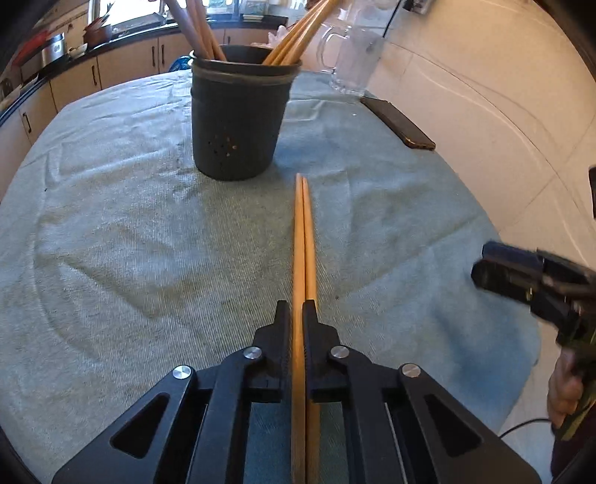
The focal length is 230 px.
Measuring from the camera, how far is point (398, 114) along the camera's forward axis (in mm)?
356

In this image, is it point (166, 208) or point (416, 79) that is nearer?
point (166, 208)

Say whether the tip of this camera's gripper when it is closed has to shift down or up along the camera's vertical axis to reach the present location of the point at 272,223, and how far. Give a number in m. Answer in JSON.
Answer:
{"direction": "up", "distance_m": 0.053}

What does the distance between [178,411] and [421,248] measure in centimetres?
21.1

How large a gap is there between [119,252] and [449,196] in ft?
1.21

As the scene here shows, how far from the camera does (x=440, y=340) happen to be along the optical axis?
0.14 metres

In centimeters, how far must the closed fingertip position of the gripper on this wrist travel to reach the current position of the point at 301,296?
0.9

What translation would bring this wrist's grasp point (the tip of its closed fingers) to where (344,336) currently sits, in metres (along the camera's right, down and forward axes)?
(0.030, 0.020, 0.002)

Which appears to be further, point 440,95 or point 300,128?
point 440,95

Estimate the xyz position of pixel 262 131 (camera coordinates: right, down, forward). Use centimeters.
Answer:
(-2.5, -8.5, 15.0)

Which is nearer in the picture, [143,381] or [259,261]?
[143,381]

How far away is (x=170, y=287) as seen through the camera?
0.12 meters

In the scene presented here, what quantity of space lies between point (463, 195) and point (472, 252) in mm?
118

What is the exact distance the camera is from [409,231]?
19.7cm

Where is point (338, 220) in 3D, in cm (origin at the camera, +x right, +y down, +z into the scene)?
(3.4, -2.2, 18.2)

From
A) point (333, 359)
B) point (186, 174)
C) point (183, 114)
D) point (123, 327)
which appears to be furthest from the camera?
point (183, 114)

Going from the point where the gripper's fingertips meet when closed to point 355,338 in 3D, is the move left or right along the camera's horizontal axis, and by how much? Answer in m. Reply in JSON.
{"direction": "right", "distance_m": 0.038}

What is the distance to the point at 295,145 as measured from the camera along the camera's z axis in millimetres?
228

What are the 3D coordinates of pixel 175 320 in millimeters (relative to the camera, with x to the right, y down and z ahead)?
(-70, 42, 115)

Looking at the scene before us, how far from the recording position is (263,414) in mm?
98

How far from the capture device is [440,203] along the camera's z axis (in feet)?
0.79

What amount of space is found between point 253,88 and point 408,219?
0.583 ft

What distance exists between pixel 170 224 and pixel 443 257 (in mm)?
239

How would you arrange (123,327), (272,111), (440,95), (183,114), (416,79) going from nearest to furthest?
(123,327) → (272,111) → (183,114) → (440,95) → (416,79)

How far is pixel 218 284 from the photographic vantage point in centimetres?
13.4

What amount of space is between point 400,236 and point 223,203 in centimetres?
15.2

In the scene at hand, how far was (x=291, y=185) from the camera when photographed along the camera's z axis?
193 millimetres
